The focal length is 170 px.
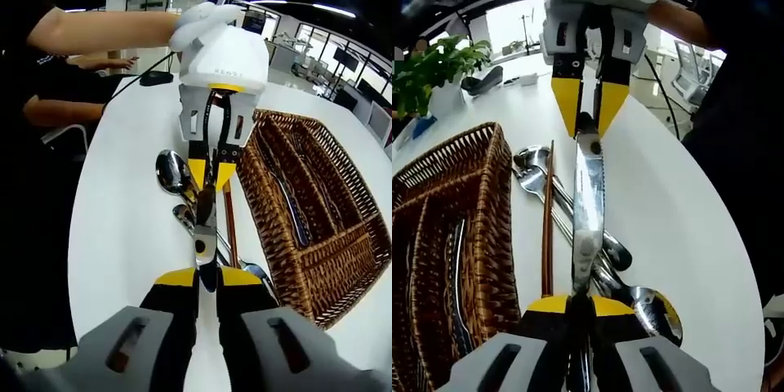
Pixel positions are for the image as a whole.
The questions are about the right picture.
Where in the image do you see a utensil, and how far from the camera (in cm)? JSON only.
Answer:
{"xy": [456, 269], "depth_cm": 11.8}

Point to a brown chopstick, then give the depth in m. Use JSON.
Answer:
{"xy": [547, 220], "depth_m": 0.151}

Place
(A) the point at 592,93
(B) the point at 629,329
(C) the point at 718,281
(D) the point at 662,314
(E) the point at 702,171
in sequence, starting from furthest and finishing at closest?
(A) the point at 592,93
(E) the point at 702,171
(C) the point at 718,281
(D) the point at 662,314
(B) the point at 629,329

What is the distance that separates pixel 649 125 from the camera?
256 millimetres

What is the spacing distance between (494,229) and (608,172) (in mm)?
131

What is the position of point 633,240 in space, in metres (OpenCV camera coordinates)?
(0.041, 0.039, 0.146)

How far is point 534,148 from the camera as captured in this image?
216 millimetres

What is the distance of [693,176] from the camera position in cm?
19.2

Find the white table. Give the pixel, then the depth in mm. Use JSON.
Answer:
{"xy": [670, 212], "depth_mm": 162}

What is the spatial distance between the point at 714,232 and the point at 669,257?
0.224ft

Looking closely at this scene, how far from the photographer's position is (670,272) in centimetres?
12.7

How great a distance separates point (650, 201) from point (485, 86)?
2.054 feet

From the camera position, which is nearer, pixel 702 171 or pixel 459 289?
pixel 459 289

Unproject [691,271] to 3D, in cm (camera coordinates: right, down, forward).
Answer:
(9.6, 6.6, 12.6)

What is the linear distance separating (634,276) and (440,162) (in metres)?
0.298

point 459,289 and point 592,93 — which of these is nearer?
point 459,289

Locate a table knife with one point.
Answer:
[586,204]

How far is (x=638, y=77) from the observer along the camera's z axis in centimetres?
212.1

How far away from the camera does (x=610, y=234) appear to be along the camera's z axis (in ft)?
0.485

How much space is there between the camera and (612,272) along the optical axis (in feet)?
0.409

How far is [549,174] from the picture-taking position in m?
0.177
